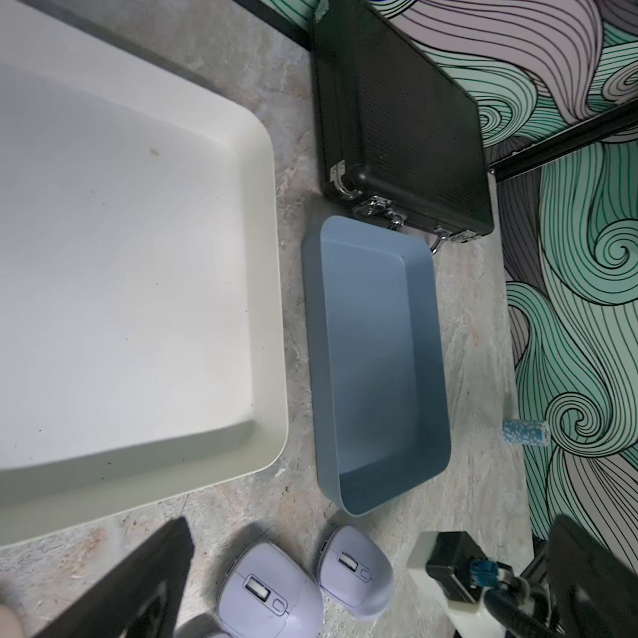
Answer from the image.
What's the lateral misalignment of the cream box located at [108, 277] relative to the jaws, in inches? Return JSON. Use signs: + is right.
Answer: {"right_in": -6.9}
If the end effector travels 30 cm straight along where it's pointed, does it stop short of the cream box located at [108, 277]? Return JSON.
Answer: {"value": false}
